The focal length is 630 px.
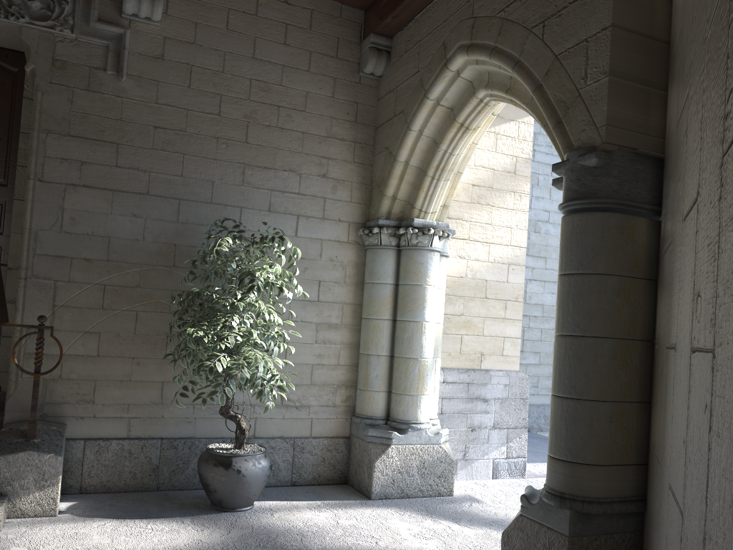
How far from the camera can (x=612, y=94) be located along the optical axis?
2.34 meters

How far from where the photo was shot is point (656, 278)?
242 cm

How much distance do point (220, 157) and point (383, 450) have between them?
2046mm

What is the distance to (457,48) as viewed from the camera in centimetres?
339

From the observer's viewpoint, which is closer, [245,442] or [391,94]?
[245,442]

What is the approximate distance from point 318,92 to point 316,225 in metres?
0.86

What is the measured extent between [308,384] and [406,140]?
5.40ft

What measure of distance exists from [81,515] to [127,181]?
183 cm

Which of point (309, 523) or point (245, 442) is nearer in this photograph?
point (309, 523)

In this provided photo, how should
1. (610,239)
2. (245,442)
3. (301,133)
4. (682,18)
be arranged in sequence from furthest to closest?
(301,133)
(245,442)
(610,239)
(682,18)

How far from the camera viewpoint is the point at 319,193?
4.12 metres

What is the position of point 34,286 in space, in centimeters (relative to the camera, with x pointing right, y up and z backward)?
(-181, 10, -345)

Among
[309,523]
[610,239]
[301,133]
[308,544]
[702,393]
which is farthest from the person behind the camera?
[301,133]

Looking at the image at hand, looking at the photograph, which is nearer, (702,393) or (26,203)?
(702,393)

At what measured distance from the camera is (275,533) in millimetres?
3091

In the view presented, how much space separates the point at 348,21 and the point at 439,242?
5.26 ft

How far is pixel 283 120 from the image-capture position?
4.03m

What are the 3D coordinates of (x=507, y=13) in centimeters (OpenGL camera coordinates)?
(66, 136, -296)

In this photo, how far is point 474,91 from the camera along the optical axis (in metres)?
3.46

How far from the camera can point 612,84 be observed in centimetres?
234

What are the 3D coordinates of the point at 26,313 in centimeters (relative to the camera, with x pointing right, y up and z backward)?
(-184, -5, -344)

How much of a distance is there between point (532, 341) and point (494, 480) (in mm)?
2900

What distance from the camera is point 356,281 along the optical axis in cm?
423
